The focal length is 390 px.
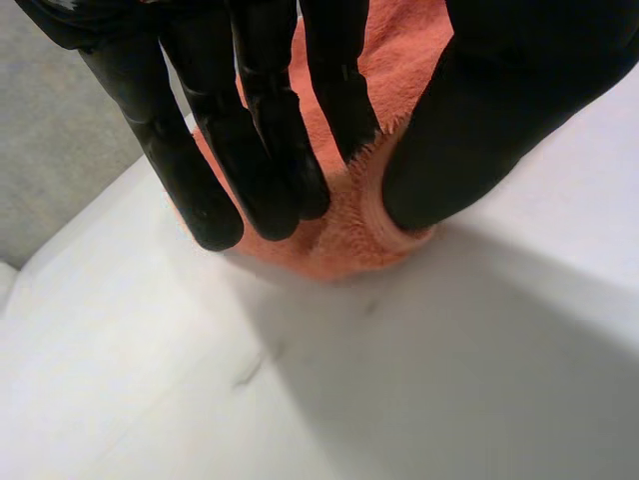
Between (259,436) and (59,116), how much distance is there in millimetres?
592

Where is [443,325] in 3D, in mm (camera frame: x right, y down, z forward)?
(51, 34, 162)

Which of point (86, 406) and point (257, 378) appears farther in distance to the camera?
point (86, 406)

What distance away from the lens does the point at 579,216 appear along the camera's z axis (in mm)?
164

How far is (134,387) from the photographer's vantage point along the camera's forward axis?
0.772 ft

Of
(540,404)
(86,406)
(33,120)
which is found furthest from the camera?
(33,120)

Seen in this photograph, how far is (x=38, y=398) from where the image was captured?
289mm

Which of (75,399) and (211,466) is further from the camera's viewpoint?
(75,399)

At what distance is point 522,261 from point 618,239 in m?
0.04

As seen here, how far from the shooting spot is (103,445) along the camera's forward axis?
0.22 meters

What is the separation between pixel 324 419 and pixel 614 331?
0.367 ft

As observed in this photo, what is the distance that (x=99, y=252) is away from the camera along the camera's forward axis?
0.43 m

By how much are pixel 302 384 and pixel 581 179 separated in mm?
156

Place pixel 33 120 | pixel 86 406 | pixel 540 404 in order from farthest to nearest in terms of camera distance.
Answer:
pixel 33 120
pixel 86 406
pixel 540 404

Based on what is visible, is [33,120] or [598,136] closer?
[598,136]

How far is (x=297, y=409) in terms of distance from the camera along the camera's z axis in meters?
0.17

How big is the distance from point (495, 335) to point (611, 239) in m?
0.06

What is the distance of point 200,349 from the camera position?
227 mm

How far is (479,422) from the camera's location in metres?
0.14

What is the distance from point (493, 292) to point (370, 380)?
0.06 meters

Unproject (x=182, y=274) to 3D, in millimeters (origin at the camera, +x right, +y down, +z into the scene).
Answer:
(-101, 23, 285)

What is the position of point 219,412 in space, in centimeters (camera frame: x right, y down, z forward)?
(-5.0, 8.4, 19.3)

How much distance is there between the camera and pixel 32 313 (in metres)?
0.42
